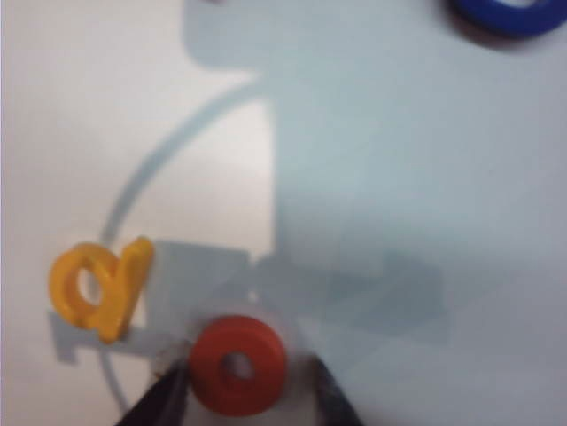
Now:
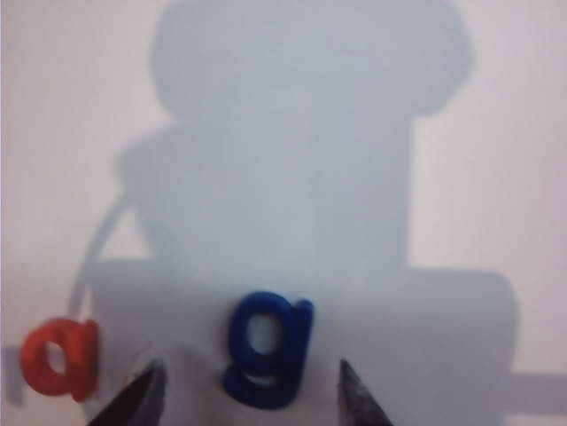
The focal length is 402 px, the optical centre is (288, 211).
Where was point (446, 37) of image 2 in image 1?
out of view
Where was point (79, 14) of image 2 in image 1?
out of view
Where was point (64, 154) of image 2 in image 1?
out of view
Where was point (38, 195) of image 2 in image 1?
out of view
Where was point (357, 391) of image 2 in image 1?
on the gripper
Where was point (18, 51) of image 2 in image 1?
out of view
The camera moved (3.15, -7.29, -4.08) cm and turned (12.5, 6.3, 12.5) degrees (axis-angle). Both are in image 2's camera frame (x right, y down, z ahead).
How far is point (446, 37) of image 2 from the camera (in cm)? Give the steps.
Same point in image 1: out of view, so can't triangulate
Depth by eye ≈ 10.3 cm
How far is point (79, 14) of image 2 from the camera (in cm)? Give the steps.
Same point in image 1: out of view, so can't triangulate
Depth by eye ≈ 10.9 cm
